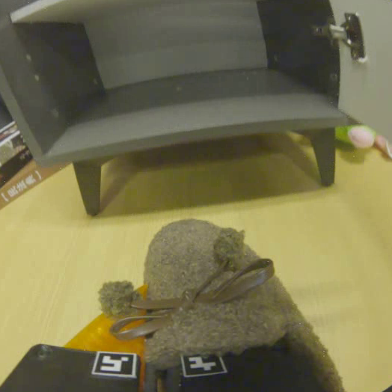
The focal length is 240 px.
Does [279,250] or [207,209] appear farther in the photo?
[207,209]

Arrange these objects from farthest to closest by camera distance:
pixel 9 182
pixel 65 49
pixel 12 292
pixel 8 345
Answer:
pixel 9 182 > pixel 65 49 > pixel 12 292 > pixel 8 345

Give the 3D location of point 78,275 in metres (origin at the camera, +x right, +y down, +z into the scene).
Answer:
(-0.141, 0.115, 0.257)

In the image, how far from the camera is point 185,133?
0.240 metres

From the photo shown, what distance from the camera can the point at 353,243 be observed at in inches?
10.27

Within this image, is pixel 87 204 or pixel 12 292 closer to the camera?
pixel 12 292

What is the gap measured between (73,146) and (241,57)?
1.325 feet

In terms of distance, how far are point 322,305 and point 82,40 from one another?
1.983 ft

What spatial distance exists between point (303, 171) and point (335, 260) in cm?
19.3

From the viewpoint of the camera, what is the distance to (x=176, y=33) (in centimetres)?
37.6

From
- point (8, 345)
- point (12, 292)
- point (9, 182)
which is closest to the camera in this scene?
point (8, 345)

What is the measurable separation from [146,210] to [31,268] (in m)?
0.198

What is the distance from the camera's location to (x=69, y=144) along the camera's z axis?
0.251 metres

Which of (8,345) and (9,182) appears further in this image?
(9,182)

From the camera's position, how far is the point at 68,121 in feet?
0.994

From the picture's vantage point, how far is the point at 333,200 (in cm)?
32.3

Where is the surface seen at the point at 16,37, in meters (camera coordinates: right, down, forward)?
(-0.200, -0.219, 0.158)

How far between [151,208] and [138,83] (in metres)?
0.305

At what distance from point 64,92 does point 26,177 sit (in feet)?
0.821

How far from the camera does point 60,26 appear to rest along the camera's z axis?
0.253 m

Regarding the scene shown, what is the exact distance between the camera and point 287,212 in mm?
319

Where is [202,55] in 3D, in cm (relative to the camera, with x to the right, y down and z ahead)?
(2.7, -32.8, 41.5)

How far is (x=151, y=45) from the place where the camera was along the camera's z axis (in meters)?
0.389
